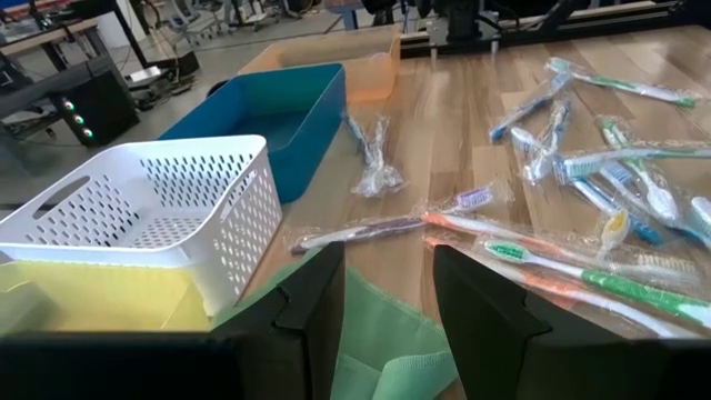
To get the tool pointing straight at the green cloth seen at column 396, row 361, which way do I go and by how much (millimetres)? 11 millimeters to the right, then 95 millimeters down
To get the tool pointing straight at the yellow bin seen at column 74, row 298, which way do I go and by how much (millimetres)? 232 millimeters to the left, then 110 millimeters down
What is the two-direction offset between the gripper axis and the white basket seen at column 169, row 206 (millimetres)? 224 millimeters to the left, then 86 millimeters down
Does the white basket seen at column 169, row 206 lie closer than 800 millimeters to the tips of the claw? yes
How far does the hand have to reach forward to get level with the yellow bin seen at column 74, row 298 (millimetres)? roughly 139 millimeters
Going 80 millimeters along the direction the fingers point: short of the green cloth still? no
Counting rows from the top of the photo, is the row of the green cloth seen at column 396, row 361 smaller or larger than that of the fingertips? larger
